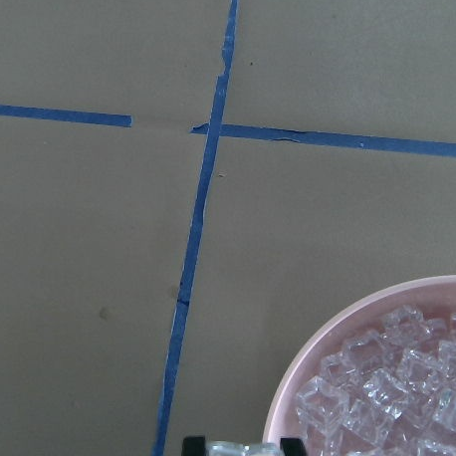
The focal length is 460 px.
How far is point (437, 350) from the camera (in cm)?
27.2
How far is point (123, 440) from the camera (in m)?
0.347
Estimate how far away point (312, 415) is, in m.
0.276
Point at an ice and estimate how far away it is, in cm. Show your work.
Position in the image: (321, 403)
Opposite edges: (299, 392), (343, 417)
Span in pixels = sqrt((343 - 299)^2 + (417 - 392)^2) = 51 px
True span: about 3.0 cm
Distance from the camera = focal length * true span / span in pixels = 460 * 3.0 / 51 = 27.1 cm
